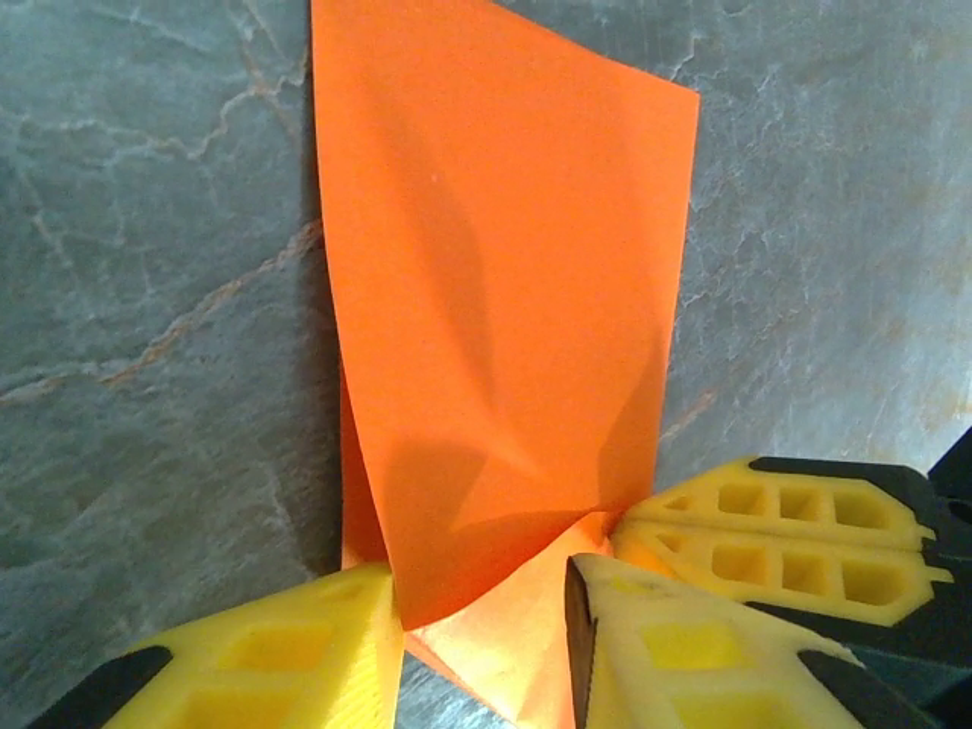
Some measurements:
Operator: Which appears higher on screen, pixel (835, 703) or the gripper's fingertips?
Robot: the gripper's fingertips
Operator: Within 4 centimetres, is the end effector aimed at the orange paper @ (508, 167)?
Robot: no
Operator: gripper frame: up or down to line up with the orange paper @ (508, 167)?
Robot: up
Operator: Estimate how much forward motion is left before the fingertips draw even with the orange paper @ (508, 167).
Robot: 4.5 centimetres
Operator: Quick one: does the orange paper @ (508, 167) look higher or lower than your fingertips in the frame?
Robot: higher
